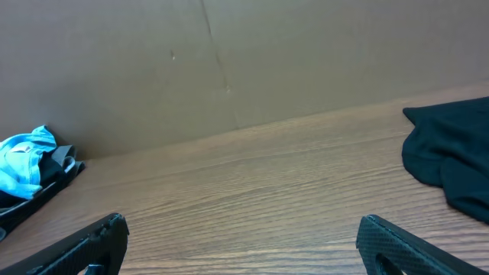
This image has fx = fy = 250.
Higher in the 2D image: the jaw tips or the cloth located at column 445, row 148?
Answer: The cloth located at column 445, row 148 is higher in the 2D image.
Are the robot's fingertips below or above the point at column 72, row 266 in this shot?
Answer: The robot's fingertips appear above the point at column 72, row 266 in the shot.
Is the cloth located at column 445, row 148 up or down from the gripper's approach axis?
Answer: Move the gripper down.
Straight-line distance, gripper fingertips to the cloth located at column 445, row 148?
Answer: The cloth located at column 445, row 148 is 385 millimeters away.
